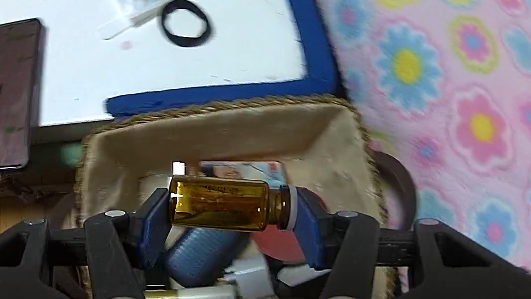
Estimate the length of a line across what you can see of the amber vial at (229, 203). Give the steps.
Physical size ≈ 2.0 cm
Edges: (227, 229), (231, 179)
Size in pixels = sqrt((231 - 227)^2 + (229 - 179)^2) = 50 px
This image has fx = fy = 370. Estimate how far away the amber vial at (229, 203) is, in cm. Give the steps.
Depth = focal length * physical size / size in pixels = 370 * 2.0 / 50 = 14.8 cm
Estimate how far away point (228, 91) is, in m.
0.34
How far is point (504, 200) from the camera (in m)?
0.23
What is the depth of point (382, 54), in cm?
31.2
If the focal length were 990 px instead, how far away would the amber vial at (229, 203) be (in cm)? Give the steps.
Depth = focal length * physical size / size in pixels = 990 * 2.0 / 50 = 39.6 cm
